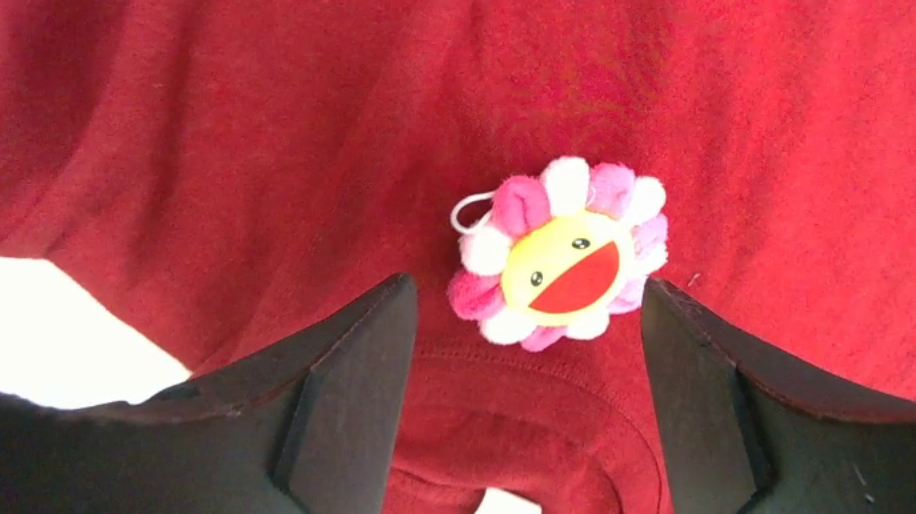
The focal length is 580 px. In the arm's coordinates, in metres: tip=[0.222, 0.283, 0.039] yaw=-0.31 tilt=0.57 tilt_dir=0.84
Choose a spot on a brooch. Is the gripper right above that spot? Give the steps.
Brooch: at (560, 253)
Going straight down, the gripper lands at: (516, 265)
Offset right in the image ≈ 0.013 m
Offset up in the image ≈ 0.002 m
Image right, in the arm's axes = (cos(yaw), sin(yaw)) = (cos(-0.31), sin(-0.31)) = (0.952, -0.305)
Image up, in the arm's axes = (-sin(yaw), cos(yaw)) = (0.305, 0.952)
Move = offset right · image right + offset up · image up = 0.013 · (0.952, -0.305) + 0.002 · (0.305, 0.952) = (0.013, -0.002) m
Target = tip + move = (0.222, 0.283) + (0.013, -0.002) = (0.235, 0.281) m
Distance to move = √(0.013² + (-0.002)²) = 0.013 m
Lined up (within 0.02 m)? 0.013 < 0.02, so yes
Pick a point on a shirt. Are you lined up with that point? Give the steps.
Shirt: at (804, 96)
Going straight down, the gripper lands at: (516, 265)
Offset right in the image ≈ 0.099 m
Offset up in the image ≈ 0.040 m
Image right, in the arm's axes = (cos(yaw), sin(yaw)) = (cos(-0.31), sin(-0.31)) = (0.952, -0.305)
Image up, in the arm's axes = (-sin(yaw), cos(yaw)) = (0.305, 0.952)
Move = offset right · image right + offset up · image up = 0.099 · (0.952, -0.305) + 0.040 · (0.305, 0.952) = (0.106, 0.008) m
Target = tip + move = (0.222, 0.283) + (0.106, 0.008) = (0.328, 0.291) m
Distance to move = √(0.106² + 0.008²) = 0.106 m
Lined up (within 0.02 m)? 0.106 ≥ 0.02, so no
